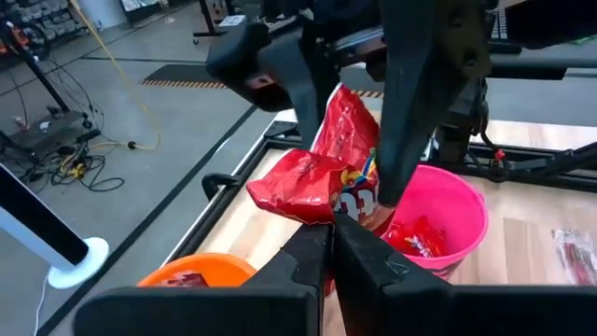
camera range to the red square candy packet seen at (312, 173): 10 cm.
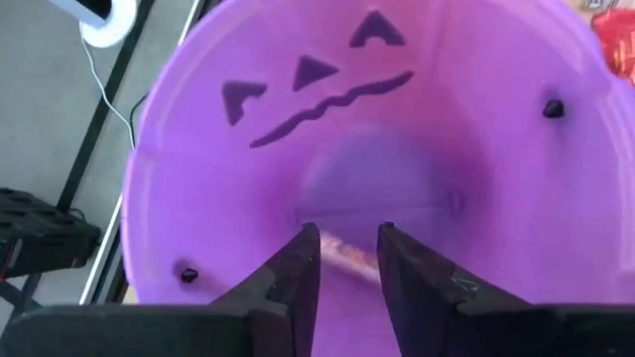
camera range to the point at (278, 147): 21 cm.
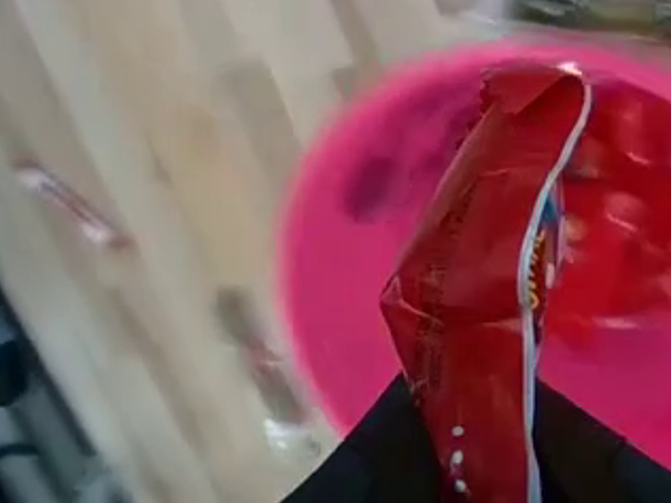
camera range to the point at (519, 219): 8 cm.
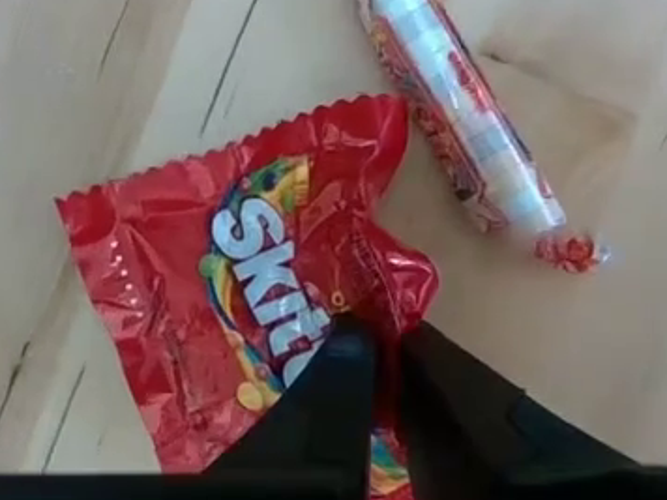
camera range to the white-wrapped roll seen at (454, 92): 10 cm.
